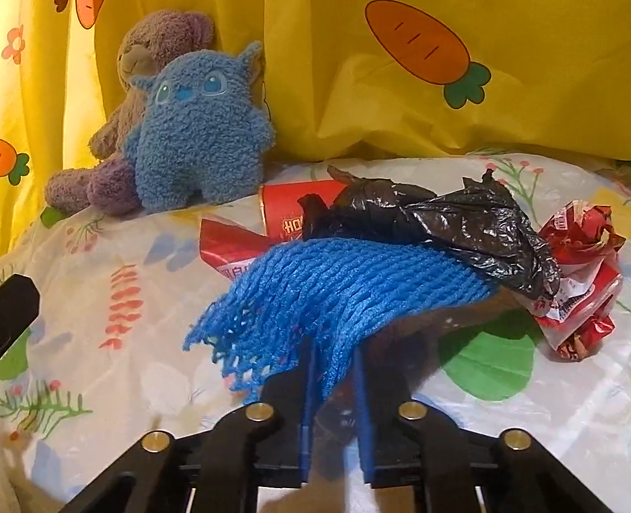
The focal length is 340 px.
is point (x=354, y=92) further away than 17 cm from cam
yes

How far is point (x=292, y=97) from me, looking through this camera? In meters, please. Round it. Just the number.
0.34

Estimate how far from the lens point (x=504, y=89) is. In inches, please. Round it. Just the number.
12

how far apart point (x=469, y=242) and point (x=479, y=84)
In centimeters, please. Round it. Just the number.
27

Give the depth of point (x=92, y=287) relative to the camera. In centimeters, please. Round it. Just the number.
29

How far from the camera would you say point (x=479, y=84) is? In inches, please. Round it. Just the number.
13

